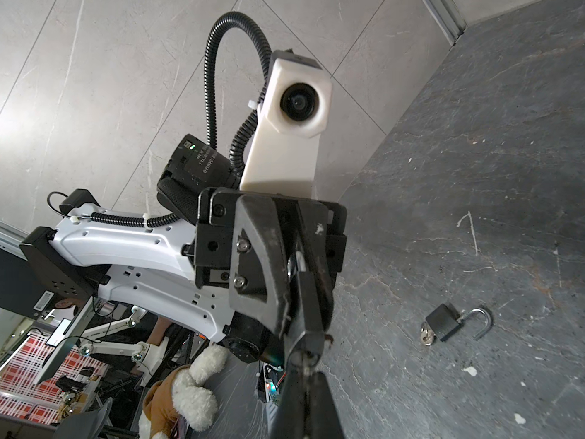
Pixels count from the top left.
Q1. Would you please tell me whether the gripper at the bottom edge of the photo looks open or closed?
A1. Its jaws look closed, or very nearly so.

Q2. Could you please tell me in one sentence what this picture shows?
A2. A white and black robot arm reaches over a dark grey, marbled surface where a small dark padlock lies with its shackle open.

Q3. Say the depth of the surface at (332, 435). No need to be exact.
A3. The depth is 0.06 m.

Q4. Next: the black padlock at (444, 322) or the point at (304, 358), which is closer to the camera?
A4. That's the point at (304, 358).

Q5. camera to the surface at (442, 133) distance pls
No need to be exact.
A5. Roughly 0.51 m from the viewpoint.

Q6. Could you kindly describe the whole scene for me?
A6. A white and black robot arm with a camera-like lens and ribbed black cables extends across the view, its dark gripper meeting the tips of another gripper at the bottom edge. To the right, a small dark padlock with an open shackle rests on a grey marbled surface with a few pale specks. Large grey tiles fill the upper part, and the lower left is cluttered with a brown and white plush toy, a red and white checked item and more white robotic equipment.

Q7. Find out if the surface at (186, 154) is farther than 0.3 m from the camera
Write 1 for yes and 0 for no.
A7. 0

